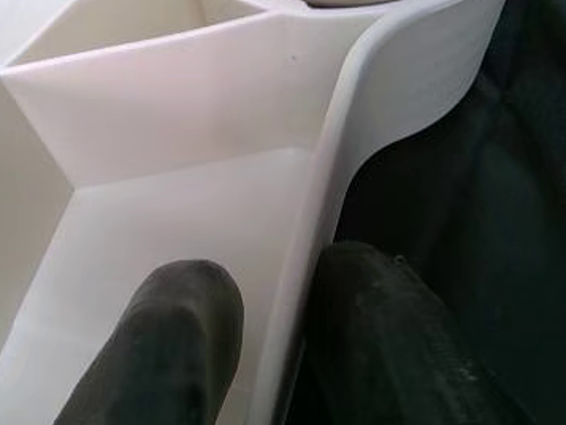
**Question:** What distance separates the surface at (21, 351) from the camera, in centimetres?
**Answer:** around 12.6 cm

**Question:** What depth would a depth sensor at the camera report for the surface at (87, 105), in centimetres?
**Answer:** around 12.4 cm

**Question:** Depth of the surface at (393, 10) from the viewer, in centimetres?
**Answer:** around 9.5 cm

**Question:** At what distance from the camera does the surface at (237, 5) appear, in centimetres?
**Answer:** around 11.0 cm

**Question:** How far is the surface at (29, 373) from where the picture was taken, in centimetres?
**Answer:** around 12.3 cm

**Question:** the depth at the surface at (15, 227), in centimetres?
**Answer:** around 12.7 cm

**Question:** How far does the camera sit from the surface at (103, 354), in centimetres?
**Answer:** around 7.1 cm

